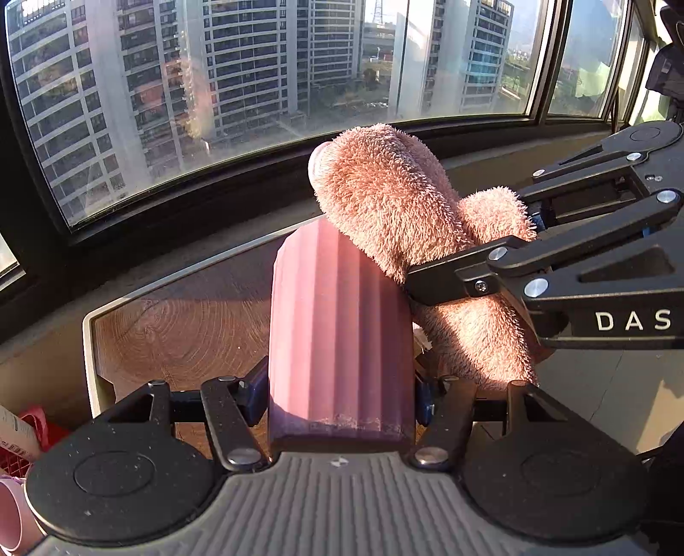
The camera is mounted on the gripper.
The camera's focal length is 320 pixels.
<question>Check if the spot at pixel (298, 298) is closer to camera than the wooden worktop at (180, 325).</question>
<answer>Yep</answer>
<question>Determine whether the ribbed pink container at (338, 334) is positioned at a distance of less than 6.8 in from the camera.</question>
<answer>Yep</answer>
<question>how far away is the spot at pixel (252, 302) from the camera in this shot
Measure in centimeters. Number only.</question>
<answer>28</answer>
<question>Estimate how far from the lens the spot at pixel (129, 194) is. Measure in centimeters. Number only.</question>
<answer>32</answer>
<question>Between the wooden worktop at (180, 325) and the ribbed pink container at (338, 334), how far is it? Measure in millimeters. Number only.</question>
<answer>213</answer>
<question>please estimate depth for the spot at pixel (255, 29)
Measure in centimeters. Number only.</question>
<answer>28</answer>
